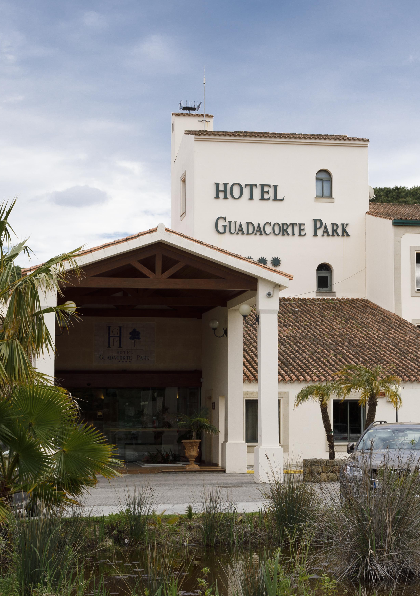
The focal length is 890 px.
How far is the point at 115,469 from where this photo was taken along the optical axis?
1171 cm

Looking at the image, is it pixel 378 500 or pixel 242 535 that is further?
pixel 242 535

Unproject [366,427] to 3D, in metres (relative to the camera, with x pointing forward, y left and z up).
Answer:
(23.66, -4.15, -3.43)

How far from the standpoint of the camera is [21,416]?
35.7 feet

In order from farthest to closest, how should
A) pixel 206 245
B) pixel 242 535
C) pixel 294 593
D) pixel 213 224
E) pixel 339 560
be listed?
pixel 213 224, pixel 206 245, pixel 242 535, pixel 339 560, pixel 294 593

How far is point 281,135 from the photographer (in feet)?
114

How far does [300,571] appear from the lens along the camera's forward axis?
8759 millimetres

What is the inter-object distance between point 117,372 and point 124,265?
7.90 m

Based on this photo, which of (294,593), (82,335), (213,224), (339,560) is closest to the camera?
(294,593)

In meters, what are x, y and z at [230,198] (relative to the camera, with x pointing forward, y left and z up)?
(34.44, -0.80, 3.87)

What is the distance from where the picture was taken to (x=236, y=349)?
986 inches

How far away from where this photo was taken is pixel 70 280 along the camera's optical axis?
21.1 m

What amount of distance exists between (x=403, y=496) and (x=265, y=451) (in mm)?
11468

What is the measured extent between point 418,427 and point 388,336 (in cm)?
1341

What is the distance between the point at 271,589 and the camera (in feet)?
27.1

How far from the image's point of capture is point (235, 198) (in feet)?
113

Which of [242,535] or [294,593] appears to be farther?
[242,535]

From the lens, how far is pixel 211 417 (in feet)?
92.1

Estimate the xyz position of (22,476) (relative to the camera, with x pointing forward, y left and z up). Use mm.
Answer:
(10868, 2215, -2104)

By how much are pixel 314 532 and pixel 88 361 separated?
61.7ft

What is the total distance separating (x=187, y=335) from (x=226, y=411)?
5230 millimetres

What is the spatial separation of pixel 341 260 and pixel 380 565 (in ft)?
84.3

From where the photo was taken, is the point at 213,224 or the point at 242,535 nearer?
the point at 242,535
